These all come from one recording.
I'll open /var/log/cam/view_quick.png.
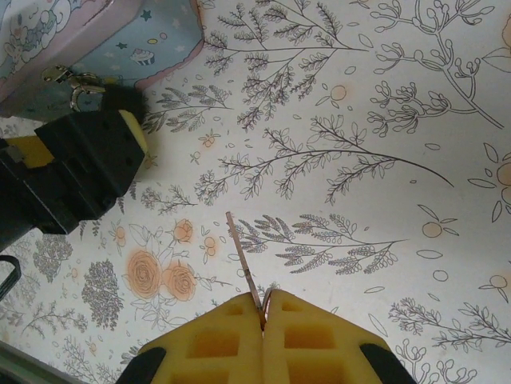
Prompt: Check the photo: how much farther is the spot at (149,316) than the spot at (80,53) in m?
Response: 0.057

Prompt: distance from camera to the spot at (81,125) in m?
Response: 0.185

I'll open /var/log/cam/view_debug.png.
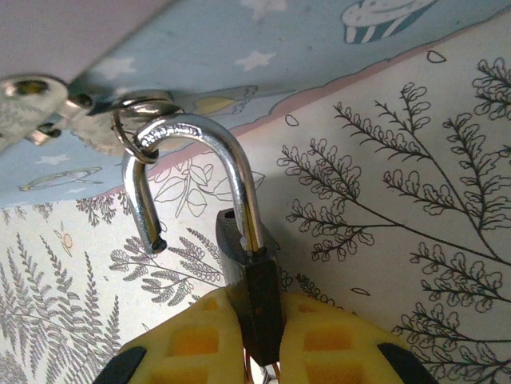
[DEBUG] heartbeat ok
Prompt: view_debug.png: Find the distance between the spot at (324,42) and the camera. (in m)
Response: 0.065

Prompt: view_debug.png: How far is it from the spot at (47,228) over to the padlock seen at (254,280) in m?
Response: 0.150

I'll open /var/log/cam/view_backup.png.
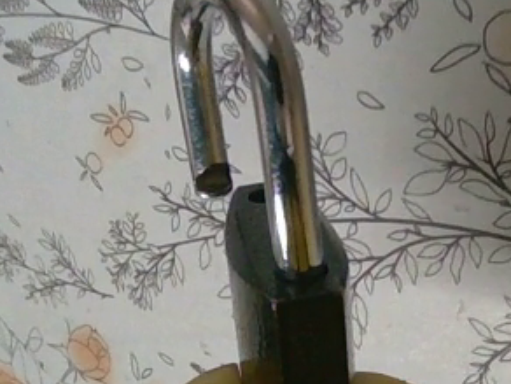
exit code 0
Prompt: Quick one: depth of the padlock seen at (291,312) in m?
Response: 0.073

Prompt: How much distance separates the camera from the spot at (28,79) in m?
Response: 0.183

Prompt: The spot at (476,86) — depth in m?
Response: 0.110

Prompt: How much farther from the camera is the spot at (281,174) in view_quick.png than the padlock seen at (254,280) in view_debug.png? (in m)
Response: 0.124

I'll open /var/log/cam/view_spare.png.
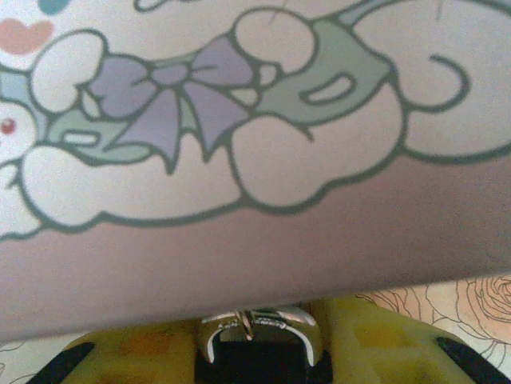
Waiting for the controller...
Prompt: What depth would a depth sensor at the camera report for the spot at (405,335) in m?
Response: 0.064

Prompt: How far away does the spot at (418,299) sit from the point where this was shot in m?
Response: 0.088

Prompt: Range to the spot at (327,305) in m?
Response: 0.079

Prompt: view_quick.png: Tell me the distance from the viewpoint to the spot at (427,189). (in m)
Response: 0.157

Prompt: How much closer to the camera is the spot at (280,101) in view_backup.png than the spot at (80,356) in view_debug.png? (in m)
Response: 0.093

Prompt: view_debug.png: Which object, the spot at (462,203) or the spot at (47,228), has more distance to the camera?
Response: spot at (47,228)

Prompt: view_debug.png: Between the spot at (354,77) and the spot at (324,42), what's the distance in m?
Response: 0.016

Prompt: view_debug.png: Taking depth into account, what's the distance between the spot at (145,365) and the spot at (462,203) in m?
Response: 0.075

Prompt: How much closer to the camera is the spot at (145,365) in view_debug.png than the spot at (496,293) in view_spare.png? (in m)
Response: 0.032

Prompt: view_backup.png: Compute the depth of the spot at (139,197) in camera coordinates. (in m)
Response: 0.168

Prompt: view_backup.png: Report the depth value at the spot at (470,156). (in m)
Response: 0.114

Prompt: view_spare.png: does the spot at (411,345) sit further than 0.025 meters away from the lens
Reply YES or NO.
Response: YES

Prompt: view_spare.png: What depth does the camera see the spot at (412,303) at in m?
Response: 0.089

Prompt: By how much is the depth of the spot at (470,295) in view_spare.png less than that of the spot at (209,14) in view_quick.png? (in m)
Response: 0.141

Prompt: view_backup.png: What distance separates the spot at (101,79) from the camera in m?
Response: 0.166

